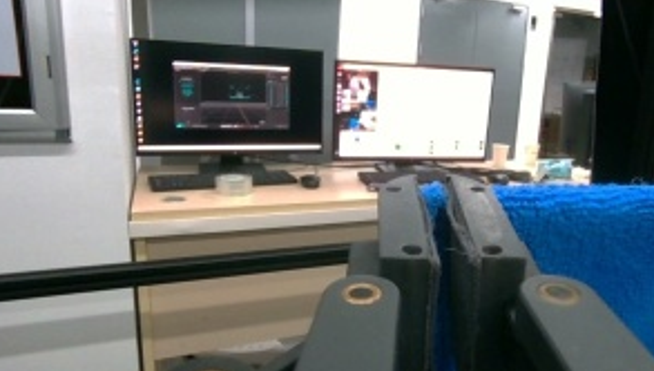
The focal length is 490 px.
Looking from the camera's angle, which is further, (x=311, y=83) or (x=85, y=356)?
(x=311, y=83)

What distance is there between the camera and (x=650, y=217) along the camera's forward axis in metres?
0.139

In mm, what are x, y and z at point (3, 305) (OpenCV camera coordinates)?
(-721, 269, 1168)

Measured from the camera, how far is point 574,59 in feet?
16.515

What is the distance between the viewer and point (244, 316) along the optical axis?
4.585 feet

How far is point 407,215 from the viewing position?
0.092 metres

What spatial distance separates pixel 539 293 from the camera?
0.067 m

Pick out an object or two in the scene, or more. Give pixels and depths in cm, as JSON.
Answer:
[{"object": "towel", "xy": [635, 267], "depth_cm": 14.2}]

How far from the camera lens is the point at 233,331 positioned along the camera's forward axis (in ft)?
4.576

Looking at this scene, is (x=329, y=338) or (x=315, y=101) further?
(x=315, y=101)

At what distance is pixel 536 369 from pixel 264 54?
1.660m

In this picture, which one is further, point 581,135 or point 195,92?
point 581,135

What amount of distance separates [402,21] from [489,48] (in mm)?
1073

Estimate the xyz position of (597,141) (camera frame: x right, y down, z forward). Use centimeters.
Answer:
(77.3, -12.5, 130.9)

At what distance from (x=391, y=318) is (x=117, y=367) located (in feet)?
4.576

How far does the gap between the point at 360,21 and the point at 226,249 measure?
3186mm

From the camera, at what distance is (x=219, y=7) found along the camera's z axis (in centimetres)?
177.4

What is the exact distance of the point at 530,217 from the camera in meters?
0.127
